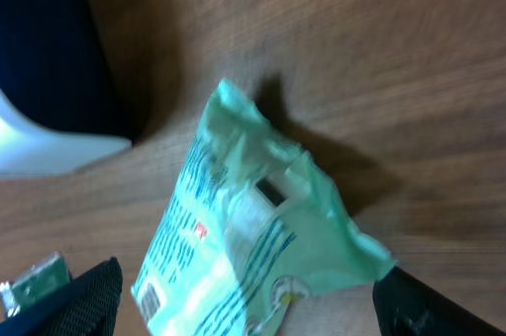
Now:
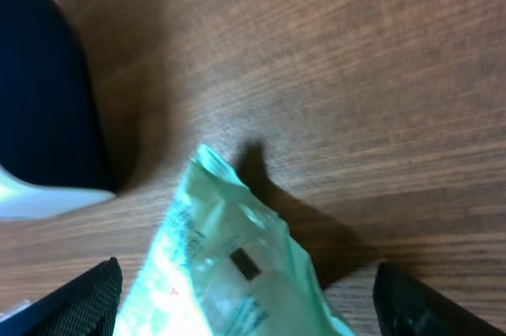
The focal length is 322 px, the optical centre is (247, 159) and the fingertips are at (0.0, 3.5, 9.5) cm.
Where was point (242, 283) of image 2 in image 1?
[269, 209]
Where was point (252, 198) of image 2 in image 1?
[273, 131]
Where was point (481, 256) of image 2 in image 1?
[505, 172]
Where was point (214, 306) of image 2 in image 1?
[240, 234]
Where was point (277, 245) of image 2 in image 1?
[302, 174]
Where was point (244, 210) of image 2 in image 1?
[266, 144]
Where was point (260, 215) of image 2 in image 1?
[283, 148]
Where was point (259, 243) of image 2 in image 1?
[284, 173]
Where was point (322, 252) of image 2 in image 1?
[345, 181]
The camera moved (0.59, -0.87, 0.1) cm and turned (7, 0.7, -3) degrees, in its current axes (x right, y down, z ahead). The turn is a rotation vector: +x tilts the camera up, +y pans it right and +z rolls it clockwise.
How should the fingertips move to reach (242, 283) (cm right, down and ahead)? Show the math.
Match in image 1: (269, 209)
Lens distortion: small
Without the rotation = (269, 209) rotated by (-7, -0.7, 3) degrees = (262, 251)
Shift in y = 251 − 283 = -32 px
Pixels from centre = 251 − 159 = 92 px
Depth = (focal length × move down − pixels from centre × move ahead) ÷ shift = (322 × (-0.87) − 92 × 0.1) ÷ (-32) = (-280.14 − 9.2) ÷ (-32) = -289.34 ÷ (-32) = 9.0 cm
Right of the camera = (x − centre x) × depth ÷ focal length = (242 − 247) × 9.0 ÷ 322 = -0.1 cm
Down from the camera = (y − centre y) × depth ÷ focal length = (283 − 159) × 9.0 ÷ 322 = 3.5 cm
Offset = (right, down, depth) − fingertips = (-0.1, 3.5, 9.0) − (0.0, 3.5, 9.5) = (-0.1, 0.0, -0.5) cm
If I closed now, would that point be between the fingertips? yes
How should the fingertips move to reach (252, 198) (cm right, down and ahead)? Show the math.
Match in image 1: (273, 131)
Lens distortion: small
Without the rotation = (273, 131) rotated by (-7, -0.7, 3) degrees = (269, 172)
Shift in y = 172 − 198 = -26 px
Pixels from centre = 172 − 159 = 13 px
Depth = (focal length × move down − pixels from centre × move ahead) ÷ shift = (322 × (-0.87) − 13 × 0.1) ÷ (-26) = (-280.14 − 1.3) ÷ (-26) = -281.44 ÷ (-26) = 10.8 cm
Right of the camera = (x − centre x) × depth ÷ focal length = (252 − 247) × 10.8 ÷ 322 = 0.2 cm
Down from the camera = (y − centre y) × depth ÷ focal length = (198 − 159) × 10.8 ÷ 322 = 1.3 cm
Offset = (right, down, depth) − fingertips = (0.2, 1.3, 10.8) − (0.0, 3.5, 9.5) = (0.2, -2.2, 1.3) cm
If I closed now, would that point be between the fingertips? no
